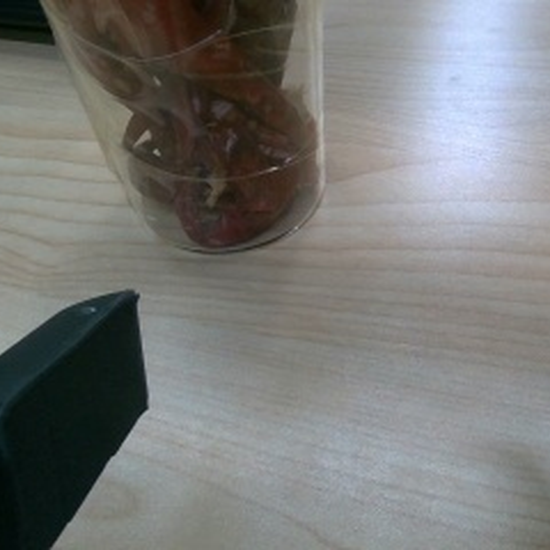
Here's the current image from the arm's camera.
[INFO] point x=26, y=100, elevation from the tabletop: 0.000 m
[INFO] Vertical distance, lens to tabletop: 0.115 m
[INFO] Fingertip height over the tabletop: 0.023 m
